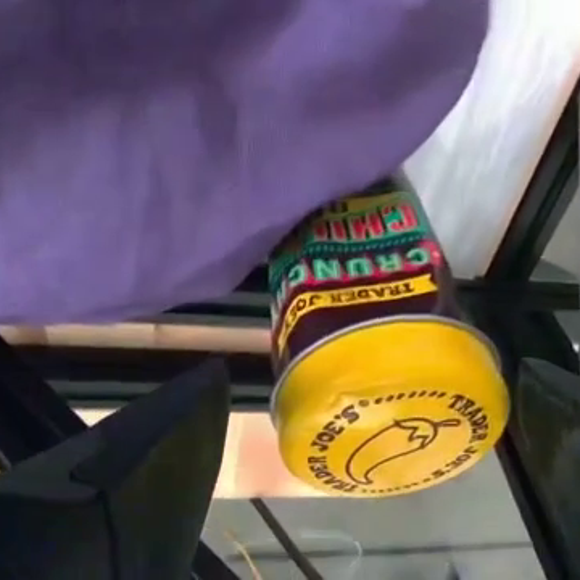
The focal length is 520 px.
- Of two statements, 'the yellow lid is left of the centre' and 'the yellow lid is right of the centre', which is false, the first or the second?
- The first
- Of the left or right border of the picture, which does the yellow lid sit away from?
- Left
